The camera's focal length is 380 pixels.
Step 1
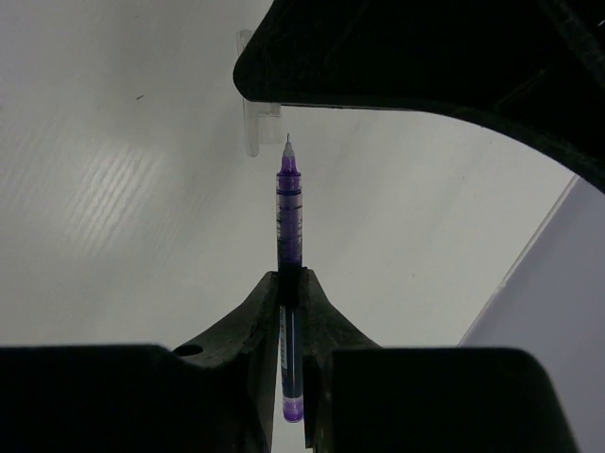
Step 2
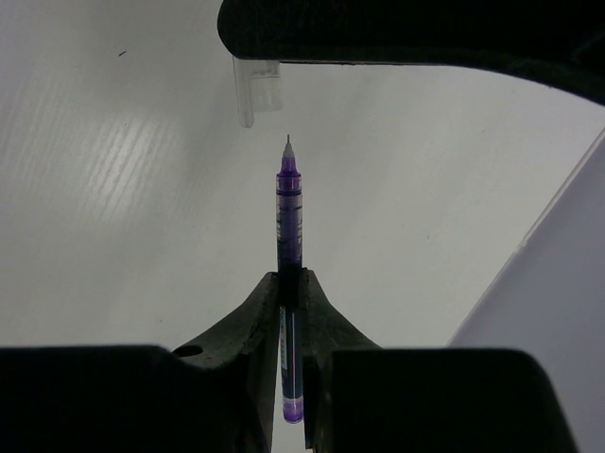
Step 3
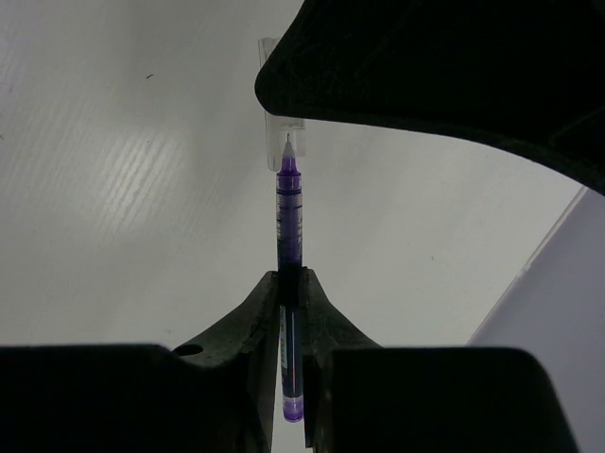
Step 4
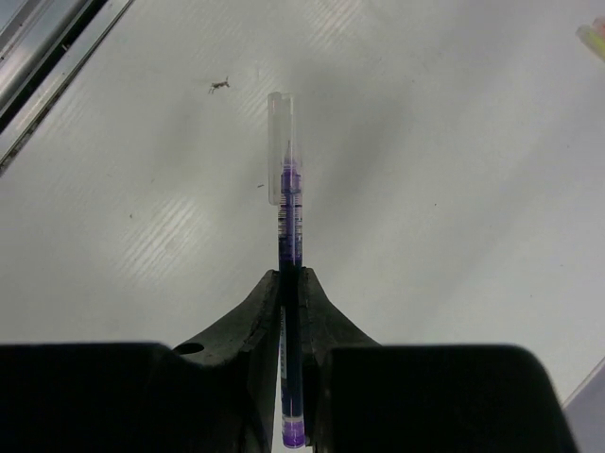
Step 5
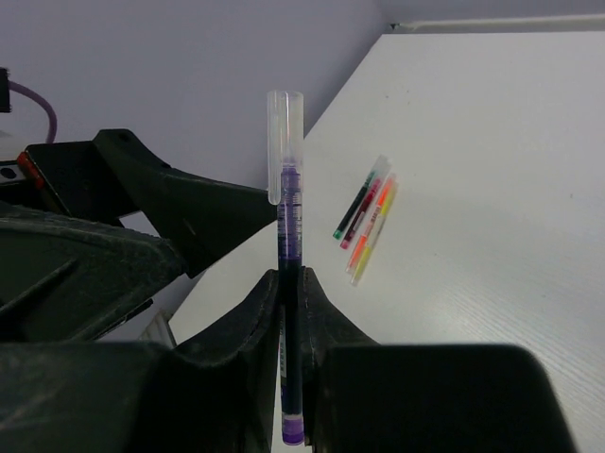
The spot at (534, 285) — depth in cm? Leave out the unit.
34.4
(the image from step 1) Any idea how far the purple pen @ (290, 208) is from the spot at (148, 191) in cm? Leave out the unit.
18.8
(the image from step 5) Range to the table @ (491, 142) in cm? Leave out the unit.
44.7
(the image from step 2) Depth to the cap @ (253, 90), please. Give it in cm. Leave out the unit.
11.7
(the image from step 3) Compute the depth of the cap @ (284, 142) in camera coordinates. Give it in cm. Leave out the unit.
13.5
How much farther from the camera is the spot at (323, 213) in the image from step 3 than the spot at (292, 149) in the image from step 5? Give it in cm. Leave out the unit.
21.7
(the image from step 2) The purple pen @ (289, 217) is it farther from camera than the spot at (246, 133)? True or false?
False.
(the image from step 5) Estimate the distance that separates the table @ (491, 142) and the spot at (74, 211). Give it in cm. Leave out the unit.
44.0
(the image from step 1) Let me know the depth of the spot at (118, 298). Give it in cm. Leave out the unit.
30.9
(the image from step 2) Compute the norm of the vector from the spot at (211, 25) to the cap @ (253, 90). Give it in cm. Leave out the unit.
16.6
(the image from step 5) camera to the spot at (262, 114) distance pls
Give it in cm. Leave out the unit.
67.3
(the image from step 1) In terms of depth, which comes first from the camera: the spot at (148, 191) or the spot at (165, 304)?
spot at (148, 191)
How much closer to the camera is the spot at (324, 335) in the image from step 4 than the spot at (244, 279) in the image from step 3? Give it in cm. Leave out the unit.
27.6
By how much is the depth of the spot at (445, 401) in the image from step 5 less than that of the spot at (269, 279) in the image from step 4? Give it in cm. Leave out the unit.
9.6
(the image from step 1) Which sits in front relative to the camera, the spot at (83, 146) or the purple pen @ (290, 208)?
purple pen @ (290, 208)
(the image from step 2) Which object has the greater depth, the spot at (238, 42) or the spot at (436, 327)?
spot at (436, 327)
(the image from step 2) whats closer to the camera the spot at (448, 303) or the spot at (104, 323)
spot at (104, 323)
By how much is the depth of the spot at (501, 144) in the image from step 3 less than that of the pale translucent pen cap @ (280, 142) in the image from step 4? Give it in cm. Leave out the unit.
21.0
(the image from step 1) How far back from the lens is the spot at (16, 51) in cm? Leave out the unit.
22.1
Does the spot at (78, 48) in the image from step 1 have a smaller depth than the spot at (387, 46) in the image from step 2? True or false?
False.
